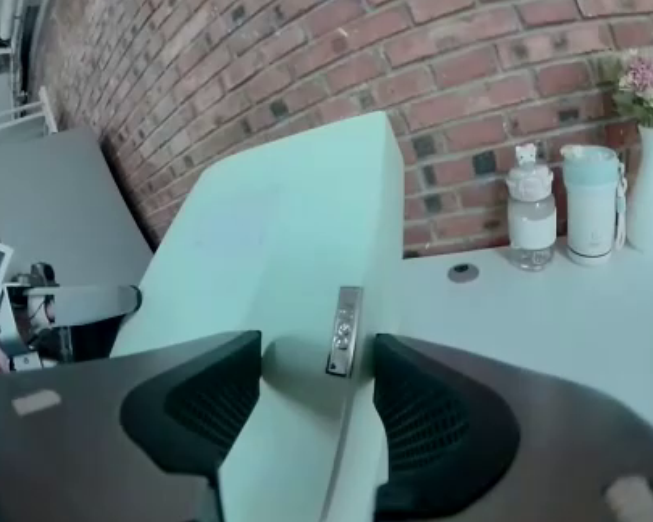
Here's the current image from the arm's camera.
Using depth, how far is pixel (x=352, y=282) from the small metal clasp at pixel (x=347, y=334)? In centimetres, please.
2 cm
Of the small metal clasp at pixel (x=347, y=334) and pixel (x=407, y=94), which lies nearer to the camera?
the small metal clasp at pixel (x=347, y=334)
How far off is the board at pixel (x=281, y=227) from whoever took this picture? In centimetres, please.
12 cm
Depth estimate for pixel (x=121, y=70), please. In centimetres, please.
50 cm
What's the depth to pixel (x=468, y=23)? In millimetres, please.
241 mm
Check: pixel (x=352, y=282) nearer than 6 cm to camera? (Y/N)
N
